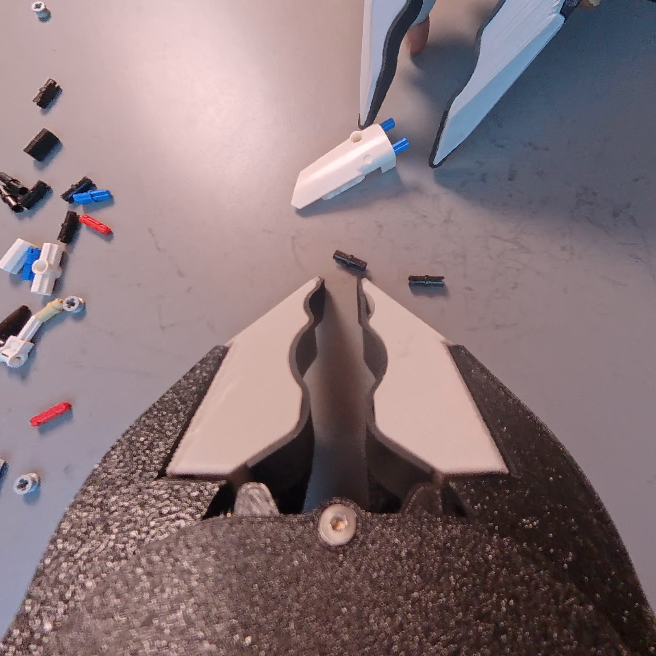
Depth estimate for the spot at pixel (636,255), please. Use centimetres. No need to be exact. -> 15 cm
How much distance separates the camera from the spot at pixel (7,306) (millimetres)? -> 166 mm
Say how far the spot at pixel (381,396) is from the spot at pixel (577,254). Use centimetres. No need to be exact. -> 14 cm
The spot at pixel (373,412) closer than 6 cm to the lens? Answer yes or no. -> no
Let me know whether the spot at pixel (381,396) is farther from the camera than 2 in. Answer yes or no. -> yes
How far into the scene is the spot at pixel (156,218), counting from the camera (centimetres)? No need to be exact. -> 17 cm
